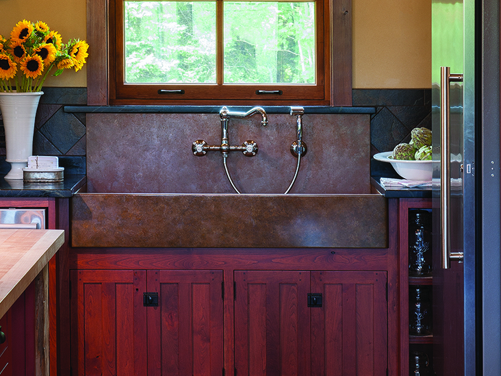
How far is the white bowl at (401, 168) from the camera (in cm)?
348.2
